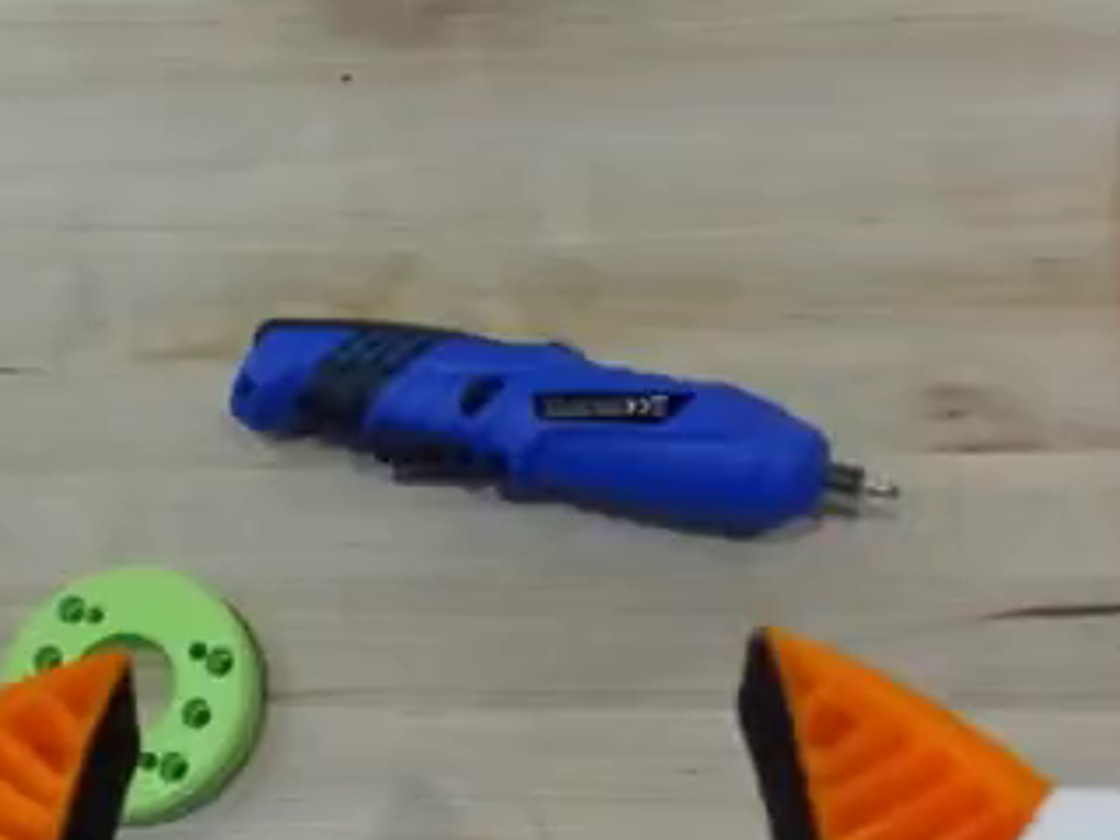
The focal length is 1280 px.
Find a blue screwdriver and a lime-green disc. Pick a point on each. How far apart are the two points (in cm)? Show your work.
Blue screwdriver: pixel (516, 418), depth ≈ 42.5 cm
Lime-green disc: pixel (127, 607), depth ≈ 44.2 cm
Gap across the image ≈ 14.7 cm
Depth gap = 44.2 - 42.5 = 1.7 cm
Straight-line distance = sqrt(gap across the image^2 + depth gap^2) = sqrt(14.7^2 + 1.7^2) = 14.8 cm
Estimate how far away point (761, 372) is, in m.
0.464
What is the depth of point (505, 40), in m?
0.529
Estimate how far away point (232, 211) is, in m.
0.517
